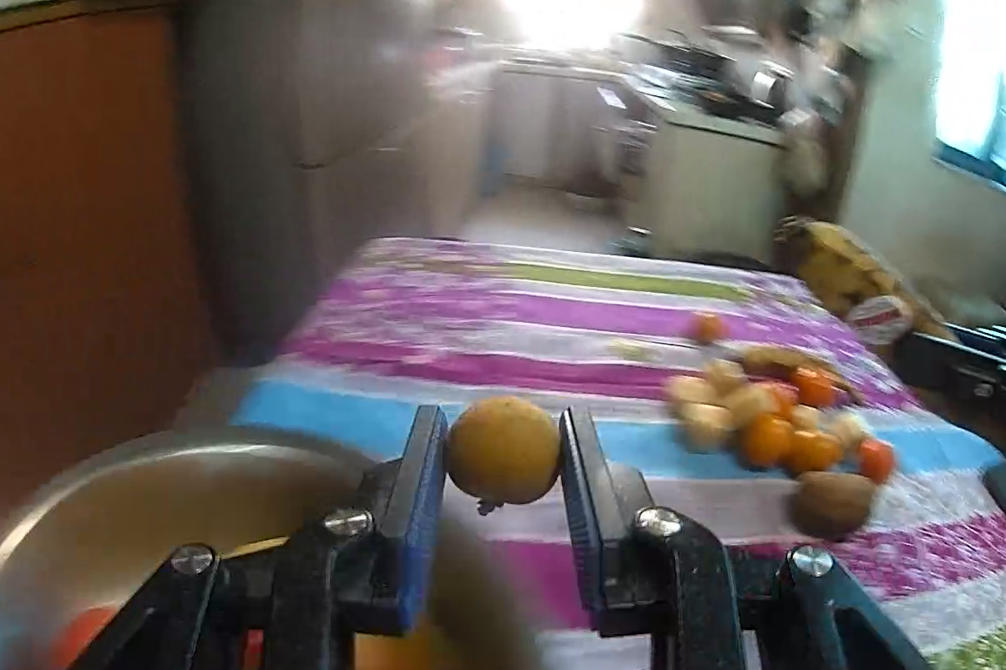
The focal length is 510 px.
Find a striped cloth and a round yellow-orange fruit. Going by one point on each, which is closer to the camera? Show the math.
Striped cloth: pixel (504, 314), depth: about 51.8 cm
Round yellow-orange fruit: pixel (504, 452), depth: about 10.5 cm
Depths: 10.5 < 51.8
Answer: round yellow-orange fruit
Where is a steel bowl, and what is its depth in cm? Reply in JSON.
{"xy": [112, 506], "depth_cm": 20.5}
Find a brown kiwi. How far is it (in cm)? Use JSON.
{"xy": [834, 502], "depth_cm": 26.8}
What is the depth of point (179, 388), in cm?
84.2
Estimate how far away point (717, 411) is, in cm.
36.1
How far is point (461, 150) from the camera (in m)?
2.169
